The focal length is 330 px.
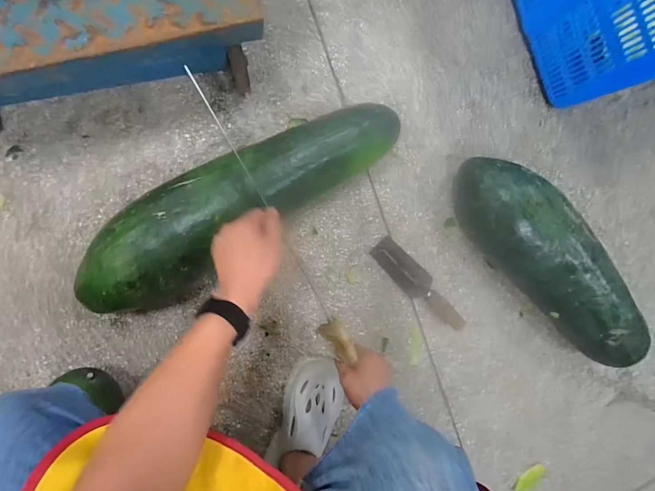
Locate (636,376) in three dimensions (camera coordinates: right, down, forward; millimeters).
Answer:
(752, 321, 830)

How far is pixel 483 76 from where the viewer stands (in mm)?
717

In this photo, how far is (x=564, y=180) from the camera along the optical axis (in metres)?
0.762

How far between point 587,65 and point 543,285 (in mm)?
418

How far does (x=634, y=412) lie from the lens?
83.9cm

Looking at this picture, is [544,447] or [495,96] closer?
[495,96]

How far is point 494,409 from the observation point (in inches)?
30.48

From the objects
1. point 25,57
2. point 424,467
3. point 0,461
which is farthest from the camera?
point 25,57

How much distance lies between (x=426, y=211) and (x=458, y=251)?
12.0 centimetres

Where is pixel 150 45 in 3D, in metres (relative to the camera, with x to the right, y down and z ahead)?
(-0.238, -0.269, 0.437)

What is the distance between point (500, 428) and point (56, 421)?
83.9 cm

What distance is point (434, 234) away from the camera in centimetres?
71.6

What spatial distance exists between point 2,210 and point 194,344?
0.500 meters

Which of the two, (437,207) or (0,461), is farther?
(437,207)

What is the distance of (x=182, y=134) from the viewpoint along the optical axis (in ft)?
1.947

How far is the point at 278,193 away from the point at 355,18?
41.0cm

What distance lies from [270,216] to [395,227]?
1.094 feet

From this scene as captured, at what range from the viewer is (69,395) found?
37.3 cm

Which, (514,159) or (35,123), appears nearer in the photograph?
(35,123)

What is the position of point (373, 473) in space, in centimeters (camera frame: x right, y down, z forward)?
(3.5, 17.4, 25.2)

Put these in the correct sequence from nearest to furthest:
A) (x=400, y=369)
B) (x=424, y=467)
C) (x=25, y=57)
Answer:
(x=424, y=467) → (x=25, y=57) → (x=400, y=369)

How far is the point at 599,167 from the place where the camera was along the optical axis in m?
0.777

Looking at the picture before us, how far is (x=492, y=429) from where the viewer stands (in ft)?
2.509
